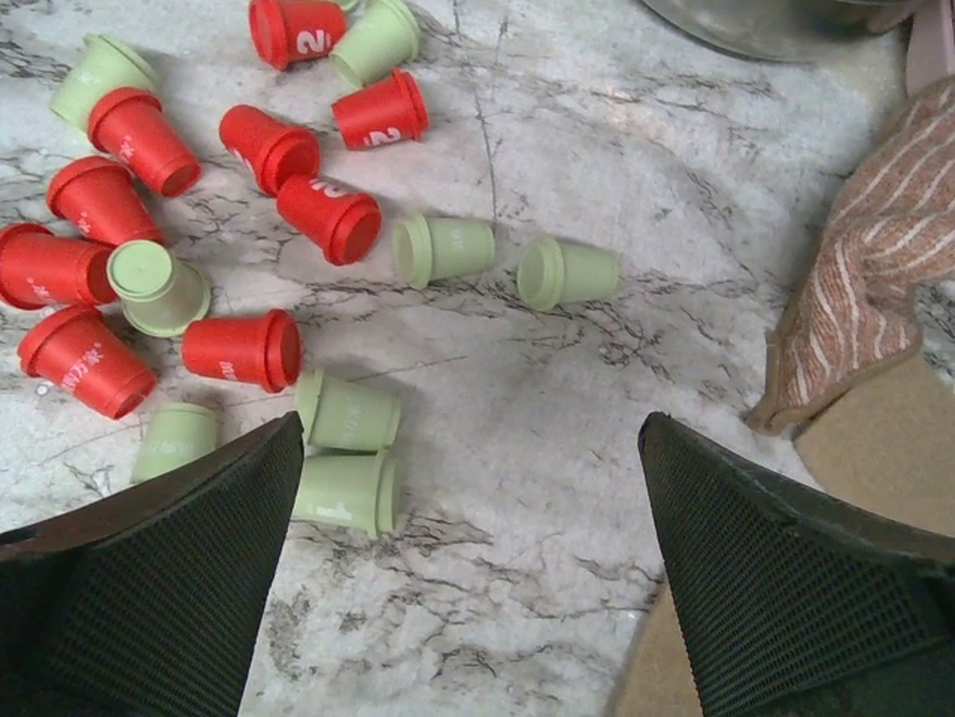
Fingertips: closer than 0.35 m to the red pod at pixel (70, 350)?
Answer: yes
